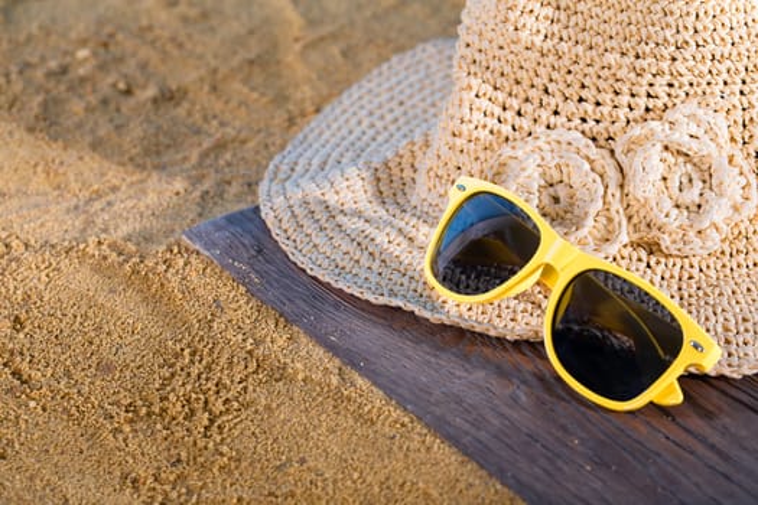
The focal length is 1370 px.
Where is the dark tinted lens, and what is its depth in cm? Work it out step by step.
Location: (614, 335)
Opposite edges: (565, 290), (659, 377)
Size in the image = √((659 - 565)² + (377 - 290)²) = 128 px
Real size ≈ 5.8 cm
Depth = focal length × real size / size in the image = 1370 × 5.8 / 128 = 62.1 cm
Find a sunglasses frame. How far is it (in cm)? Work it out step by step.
Location: (558, 279)
Opposite edges: (445, 209), (705, 371)
Size in the image = √((705 - 445)² + (371 - 209)²) = 306 px
Real size ≈ 14.1 cm
Depth = focal length × real size / size in the image = 1370 × 14.1 / 306 = 63.1 cm
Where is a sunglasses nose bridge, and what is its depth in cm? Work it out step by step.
Location: (558, 260)
Opposite edges: (547, 286), (566, 241)
Size in the image = √((566 - 547)² + (286 - 241)²) = 49 px
Real size ≈ 2.2 cm
Depth = focal length × real size / size in the image = 1370 × 2.2 / 49 = 61.5 cm
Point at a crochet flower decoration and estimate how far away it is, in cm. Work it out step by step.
Location: (685, 181)
Opposite edges: (670, 110), (698, 253)
Size in the image = √((698 - 670)² + (253 - 110)²) = 146 px
Real size ≈ 6.9 cm
Depth = focal length × real size / size in the image = 1370 × 6.9 / 146 = 64.7 cm
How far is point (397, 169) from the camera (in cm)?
76.4
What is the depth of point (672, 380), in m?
0.605
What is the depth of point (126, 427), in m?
0.626
